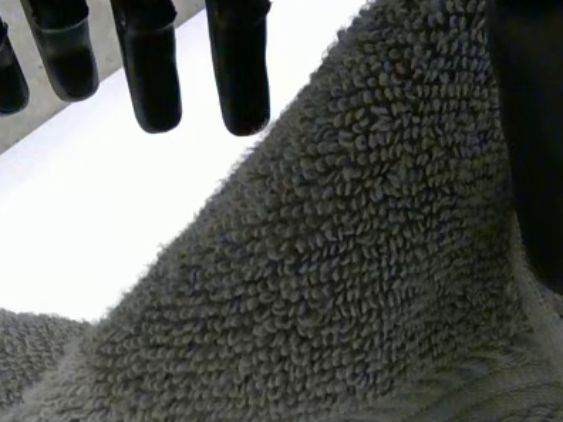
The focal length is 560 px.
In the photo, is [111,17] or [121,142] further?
[111,17]

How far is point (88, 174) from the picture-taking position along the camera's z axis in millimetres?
435

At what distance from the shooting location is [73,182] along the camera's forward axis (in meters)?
0.44

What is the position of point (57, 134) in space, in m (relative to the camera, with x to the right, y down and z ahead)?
(-0.232, -0.079, 0.570)

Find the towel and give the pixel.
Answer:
(356, 343)

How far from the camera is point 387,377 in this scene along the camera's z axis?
0.348 ft

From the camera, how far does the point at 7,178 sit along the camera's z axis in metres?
0.53

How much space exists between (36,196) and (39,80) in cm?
22.7

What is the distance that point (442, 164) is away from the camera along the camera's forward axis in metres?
0.10

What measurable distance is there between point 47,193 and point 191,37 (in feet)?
0.84

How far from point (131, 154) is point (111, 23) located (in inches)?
11.24

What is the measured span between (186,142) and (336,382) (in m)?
0.31

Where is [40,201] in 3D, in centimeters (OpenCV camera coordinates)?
(-19.5, -0.8, 44.0)

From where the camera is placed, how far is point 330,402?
10.5 cm

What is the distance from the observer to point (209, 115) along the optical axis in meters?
0.42

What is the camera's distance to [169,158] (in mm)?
389
